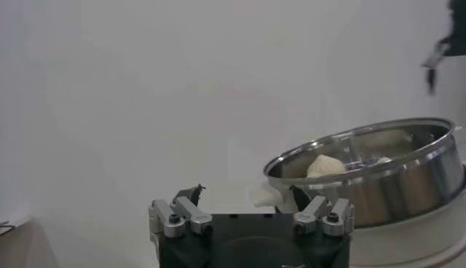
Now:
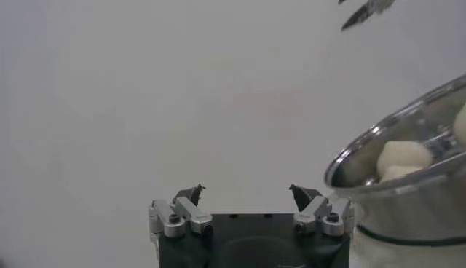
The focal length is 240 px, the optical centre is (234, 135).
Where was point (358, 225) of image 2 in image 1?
[275, 208]
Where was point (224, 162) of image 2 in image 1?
[186, 134]
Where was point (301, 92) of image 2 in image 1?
[270, 94]
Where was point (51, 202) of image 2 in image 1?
[1, 124]
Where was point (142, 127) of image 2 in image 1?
[117, 80]
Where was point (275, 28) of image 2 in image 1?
[266, 31]
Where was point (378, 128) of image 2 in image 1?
[316, 143]
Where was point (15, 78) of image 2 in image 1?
out of view
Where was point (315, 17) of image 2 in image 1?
[302, 33]
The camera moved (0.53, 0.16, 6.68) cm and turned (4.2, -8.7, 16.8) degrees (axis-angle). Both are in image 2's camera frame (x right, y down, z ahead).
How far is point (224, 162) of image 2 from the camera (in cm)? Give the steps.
Match in image 1: (186, 134)
Lens distortion: small
With the camera's turn undone = (186, 134) rotated by (-4.2, 8.7, -16.8) degrees = (227, 160)
Shift in x = 227 - 224 = 3 px, too small to triangulate
Depth ~ 63.1 cm
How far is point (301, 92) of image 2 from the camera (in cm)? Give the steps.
Match in image 1: (270, 94)
Lens distortion: small
With the camera's turn undone = (270, 94) rotated by (-4.2, 8.7, -16.8) degrees = (296, 97)
Shift in x = 296 - 301 = -5 px, too small to triangulate
Depth ~ 62.8 cm
